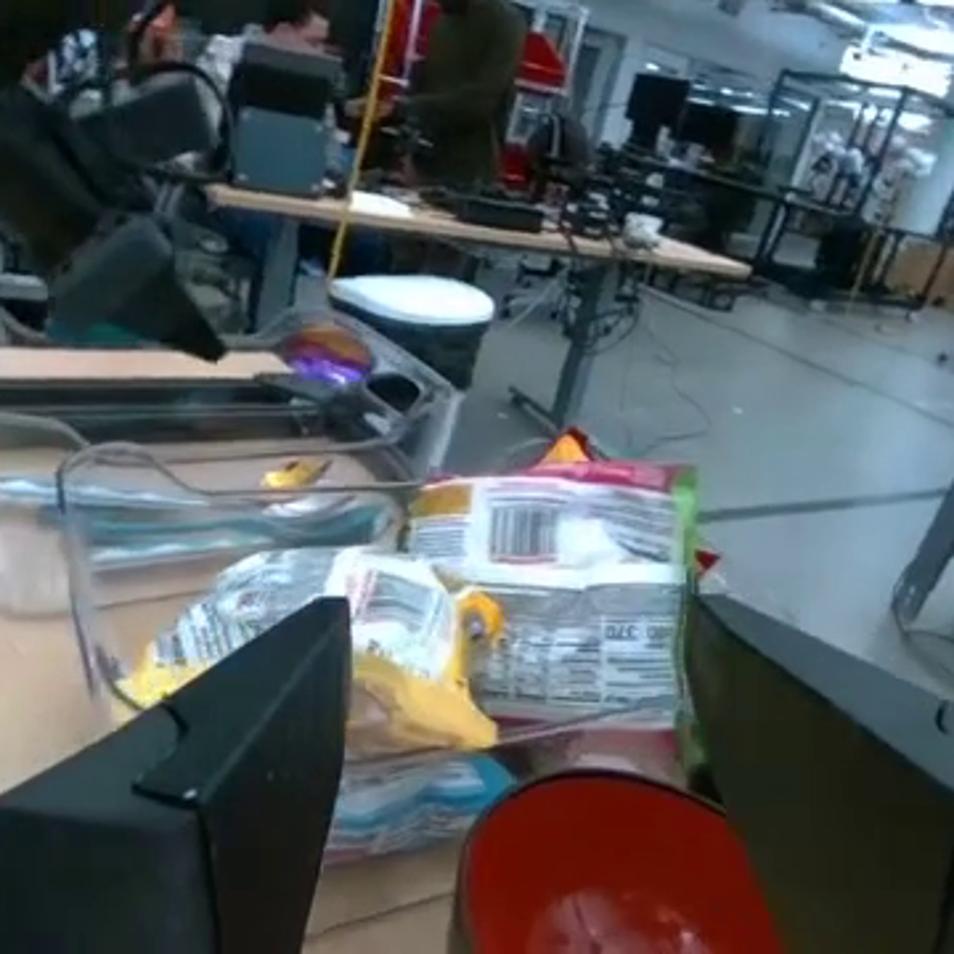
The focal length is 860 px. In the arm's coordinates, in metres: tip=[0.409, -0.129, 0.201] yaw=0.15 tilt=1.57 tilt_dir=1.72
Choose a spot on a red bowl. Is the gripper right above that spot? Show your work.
Red bowl: at (602, 870)
Spot straight below the gripper: below the image
Gap right in the image ~ 0.072 m
Gap up in the image ~ 0.119 m
Image right, in the arm's axes = (cos(yaw), sin(yaw)) = (cos(0.15), sin(0.15)) = (0.989, 0.149)
Image up, in the arm's axes = (-sin(yaw), cos(yaw)) = (-0.149, 0.989)
Move = gap right * image right + gap up * image up = 0.072 * (0.989, 0.149) + 0.119 * (-0.149, 0.989) = (0.053, 0.128) m
Target = tip + move = (0.409, -0.129) + (0.053, 0.128) = (0.462, -0.001) m
Length of the move = sqrt(0.053**2 + 0.128**2) = 0.139 m
Lined up (within 0.02 m)? 0.139 >= 0.02, so no
